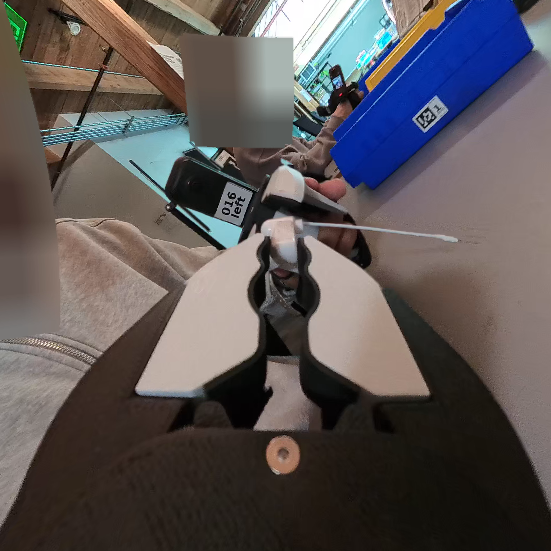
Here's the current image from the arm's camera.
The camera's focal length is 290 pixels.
Q1. How far is the point at (x=63, y=35) from me, looking through this camera?
1: 195.1 cm
2: 455.2 cm
3: 298.0 cm
4: 127.7 cm
A1. 3

Q2. Please report the distance between the lens and the point at (x=290, y=203).
1: 34.3 cm
2: 16.6 cm
A2. 2

Q3. What's the range from the camera to the point at (x=199, y=252)?
1: 47.4 cm
2: 72.1 cm
3: 109.7 cm
4: 166.9 cm
A3. 1

